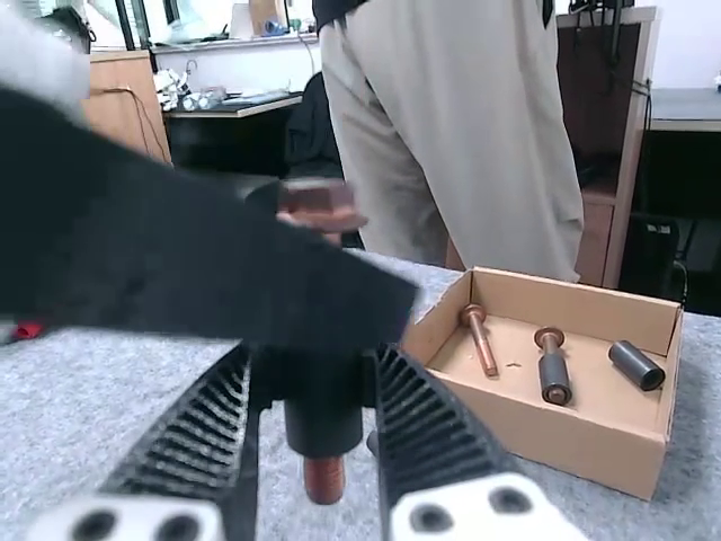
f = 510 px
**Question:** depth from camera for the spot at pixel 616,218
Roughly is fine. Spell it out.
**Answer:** Ninety-four centimetres.

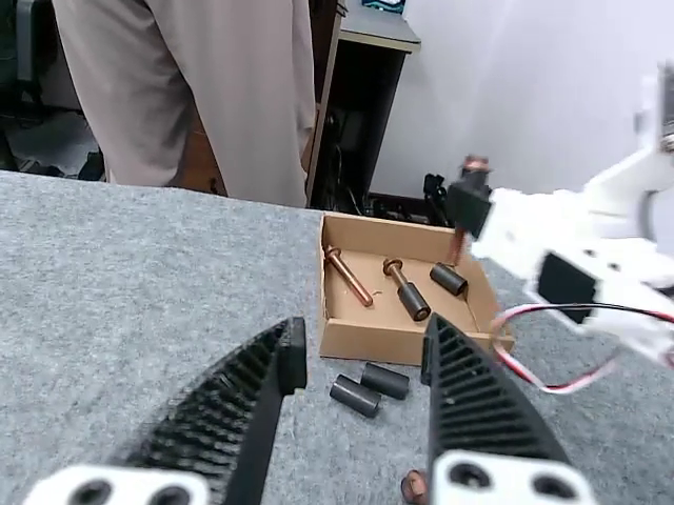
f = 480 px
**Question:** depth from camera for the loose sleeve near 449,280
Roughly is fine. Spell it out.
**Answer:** Forty-four centimetres.

